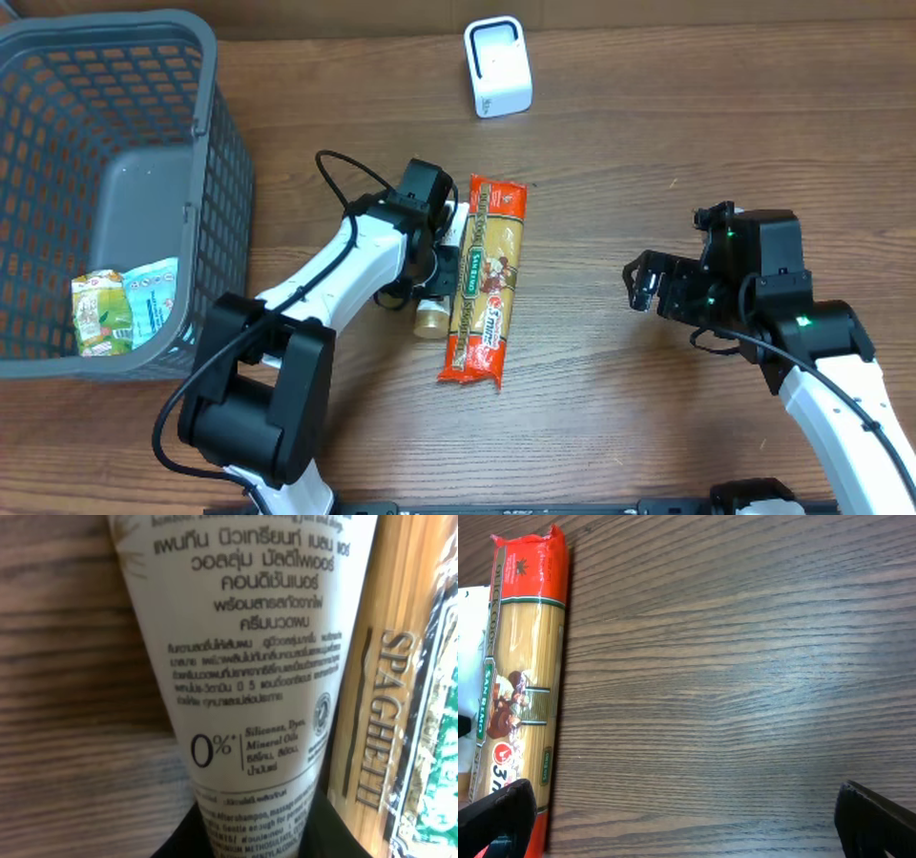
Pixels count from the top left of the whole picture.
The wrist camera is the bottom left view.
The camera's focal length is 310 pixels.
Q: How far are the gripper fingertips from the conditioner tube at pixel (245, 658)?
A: about 2.3 in
